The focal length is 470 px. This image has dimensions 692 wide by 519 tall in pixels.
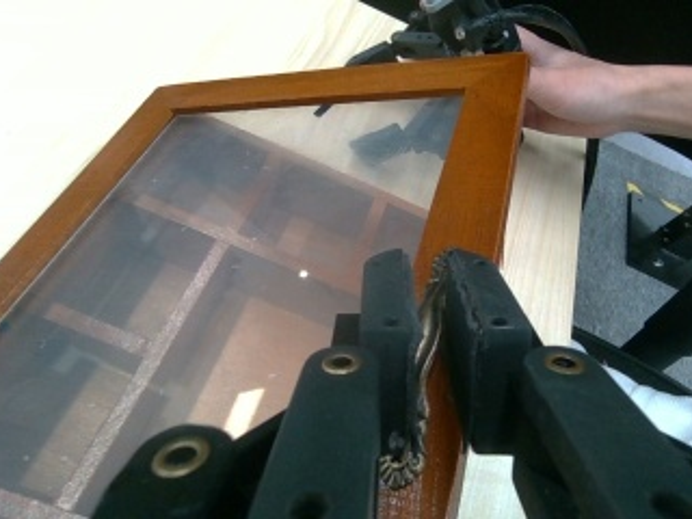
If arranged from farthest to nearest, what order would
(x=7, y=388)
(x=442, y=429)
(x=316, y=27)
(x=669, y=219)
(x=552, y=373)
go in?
(x=669, y=219) → (x=316, y=27) → (x=7, y=388) → (x=442, y=429) → (x=552, y=373)

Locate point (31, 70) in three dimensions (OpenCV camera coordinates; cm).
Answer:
(-20.7, -12.5, 32.4)

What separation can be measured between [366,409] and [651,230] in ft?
5.632

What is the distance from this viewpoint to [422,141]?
19.8 centimetres

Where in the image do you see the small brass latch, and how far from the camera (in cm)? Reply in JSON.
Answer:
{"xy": [403, 468], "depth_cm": 8.3}

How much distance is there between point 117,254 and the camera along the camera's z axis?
0.214m

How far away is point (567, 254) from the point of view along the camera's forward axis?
1.180ft

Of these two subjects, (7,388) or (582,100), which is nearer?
(7,388)

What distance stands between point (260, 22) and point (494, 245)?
1.151 ft

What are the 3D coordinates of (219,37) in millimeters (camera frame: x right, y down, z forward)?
(-101, -178, 384)

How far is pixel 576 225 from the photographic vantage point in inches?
14.87

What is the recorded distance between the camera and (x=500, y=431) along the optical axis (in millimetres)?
79

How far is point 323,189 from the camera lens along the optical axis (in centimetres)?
20.1

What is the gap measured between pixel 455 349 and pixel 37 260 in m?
0.203

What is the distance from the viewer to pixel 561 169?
1.335 ft

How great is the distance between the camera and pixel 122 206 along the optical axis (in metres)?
0.232

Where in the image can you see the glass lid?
(249, 217)

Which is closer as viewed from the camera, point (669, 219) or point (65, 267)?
point (65, 267)

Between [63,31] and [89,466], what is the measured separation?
32.1 centimetres
